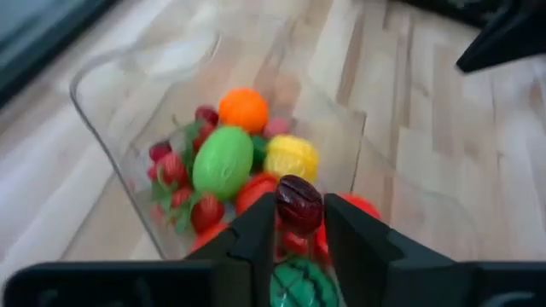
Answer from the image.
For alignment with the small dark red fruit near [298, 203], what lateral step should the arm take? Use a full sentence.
The side-to-side move that centers the gripper on the small dark red fruit near [298, 203] is 0.1 centimeters left.
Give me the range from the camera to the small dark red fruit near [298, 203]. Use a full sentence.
As far as I can tell, the small dark red fruit near [298, 203] is 11.0 centimeters from the camera.
